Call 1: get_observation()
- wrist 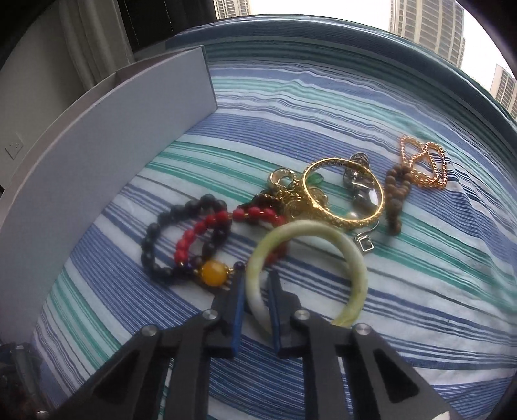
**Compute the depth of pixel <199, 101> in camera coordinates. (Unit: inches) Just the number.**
8.2

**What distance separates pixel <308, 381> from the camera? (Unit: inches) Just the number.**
1.9

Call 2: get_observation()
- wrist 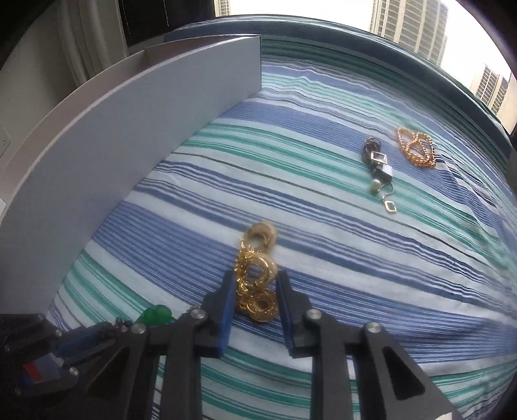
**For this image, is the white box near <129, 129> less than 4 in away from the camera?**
No.

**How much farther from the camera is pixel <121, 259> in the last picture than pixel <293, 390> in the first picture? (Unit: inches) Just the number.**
2.1

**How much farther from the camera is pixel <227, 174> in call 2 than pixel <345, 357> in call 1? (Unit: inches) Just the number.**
4.7

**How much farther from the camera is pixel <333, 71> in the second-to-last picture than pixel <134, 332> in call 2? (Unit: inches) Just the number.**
9.7

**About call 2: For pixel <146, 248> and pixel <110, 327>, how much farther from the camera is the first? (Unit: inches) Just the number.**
1.8

